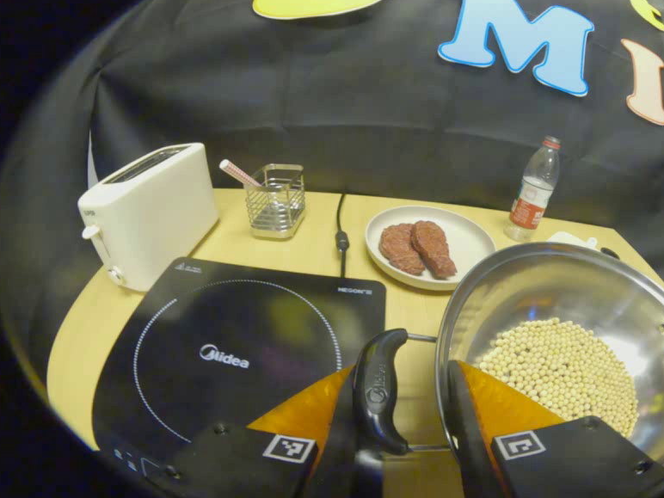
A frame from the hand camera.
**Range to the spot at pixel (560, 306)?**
7.7 inches

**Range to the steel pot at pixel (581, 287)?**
7.2 inches

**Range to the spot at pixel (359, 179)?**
23.5 inches

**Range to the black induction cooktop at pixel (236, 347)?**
9.2 inches

